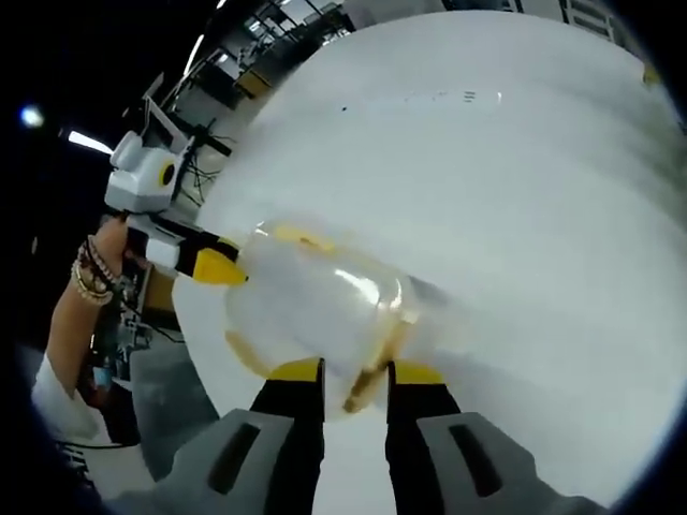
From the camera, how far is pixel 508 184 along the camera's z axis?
0.516 ft

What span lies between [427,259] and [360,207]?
0.312ft

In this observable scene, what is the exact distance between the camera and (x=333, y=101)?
356 mm

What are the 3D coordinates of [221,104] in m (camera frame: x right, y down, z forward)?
(-3.224, -3.847, 3.890)

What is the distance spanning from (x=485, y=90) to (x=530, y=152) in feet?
0.395

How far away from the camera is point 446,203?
0.186 meters

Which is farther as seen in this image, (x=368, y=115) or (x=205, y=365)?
(x=205, y=365)

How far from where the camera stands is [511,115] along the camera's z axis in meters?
0.166

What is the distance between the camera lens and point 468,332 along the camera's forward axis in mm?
147

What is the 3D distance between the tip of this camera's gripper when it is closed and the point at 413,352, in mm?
54

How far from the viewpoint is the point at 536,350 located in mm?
113

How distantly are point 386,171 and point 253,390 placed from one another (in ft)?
1.040

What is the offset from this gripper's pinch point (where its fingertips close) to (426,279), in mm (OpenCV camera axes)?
(48, -41, 50)

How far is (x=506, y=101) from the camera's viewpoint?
0.171 metres

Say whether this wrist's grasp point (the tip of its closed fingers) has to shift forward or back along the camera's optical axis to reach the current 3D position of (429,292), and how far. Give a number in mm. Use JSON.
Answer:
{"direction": "forward", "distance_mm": 45}

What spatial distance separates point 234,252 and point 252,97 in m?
5.566

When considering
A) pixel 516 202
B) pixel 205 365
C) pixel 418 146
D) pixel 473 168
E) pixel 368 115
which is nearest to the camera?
pixel 516 202

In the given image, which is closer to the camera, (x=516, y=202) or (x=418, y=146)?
(x=516, y=202)

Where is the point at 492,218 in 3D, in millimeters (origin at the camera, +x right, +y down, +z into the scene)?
(114, -35, 160)

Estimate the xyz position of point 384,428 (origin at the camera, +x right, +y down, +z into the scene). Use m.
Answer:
(0.027, 0.141, 0.152)

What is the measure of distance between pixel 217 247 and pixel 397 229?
18.5 centimetres

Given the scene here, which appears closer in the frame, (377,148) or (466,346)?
(466,346)

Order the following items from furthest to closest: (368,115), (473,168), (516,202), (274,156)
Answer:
(274,156), (368,115), (473,168), (516,202)

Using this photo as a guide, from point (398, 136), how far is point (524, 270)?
20.2cm

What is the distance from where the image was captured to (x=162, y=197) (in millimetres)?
169

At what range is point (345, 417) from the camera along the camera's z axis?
0.567 feet

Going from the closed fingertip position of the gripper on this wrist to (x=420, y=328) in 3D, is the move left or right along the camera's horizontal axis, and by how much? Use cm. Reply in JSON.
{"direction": "right", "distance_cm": 4.1}
